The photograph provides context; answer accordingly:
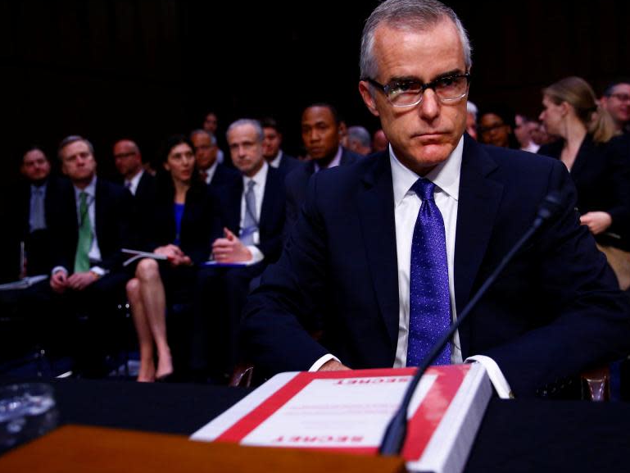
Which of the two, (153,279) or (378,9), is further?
(153,279)

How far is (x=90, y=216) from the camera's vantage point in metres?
4.31

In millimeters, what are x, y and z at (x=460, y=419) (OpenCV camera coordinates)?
(159, 200, 696)

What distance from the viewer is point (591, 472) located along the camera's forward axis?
2.21 feet

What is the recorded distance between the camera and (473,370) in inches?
33.9

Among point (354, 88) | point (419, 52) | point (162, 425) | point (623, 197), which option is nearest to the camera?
point (162, 425)

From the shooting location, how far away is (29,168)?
5342mm

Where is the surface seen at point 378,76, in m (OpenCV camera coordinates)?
(0.14, -0.36, 1.43)

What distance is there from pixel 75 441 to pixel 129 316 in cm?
363

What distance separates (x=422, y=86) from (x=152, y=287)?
280 cm

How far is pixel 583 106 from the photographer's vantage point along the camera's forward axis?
3307mm

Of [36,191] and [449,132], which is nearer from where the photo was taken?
[449,132]

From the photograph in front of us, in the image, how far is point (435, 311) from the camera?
1.40 meters

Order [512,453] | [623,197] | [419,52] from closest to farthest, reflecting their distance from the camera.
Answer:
[512,453] → [419,52] → [623,197]

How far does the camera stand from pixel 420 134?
141 cm

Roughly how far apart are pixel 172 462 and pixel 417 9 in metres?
1.13

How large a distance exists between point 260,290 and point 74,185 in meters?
3.36

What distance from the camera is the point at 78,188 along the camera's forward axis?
440 centimetres

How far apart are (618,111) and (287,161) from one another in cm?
278

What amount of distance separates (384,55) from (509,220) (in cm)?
46

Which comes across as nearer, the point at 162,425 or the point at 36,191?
the point at 162,425

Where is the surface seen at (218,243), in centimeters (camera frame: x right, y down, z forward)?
(-56, 4, 364)

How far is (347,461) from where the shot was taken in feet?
1.77
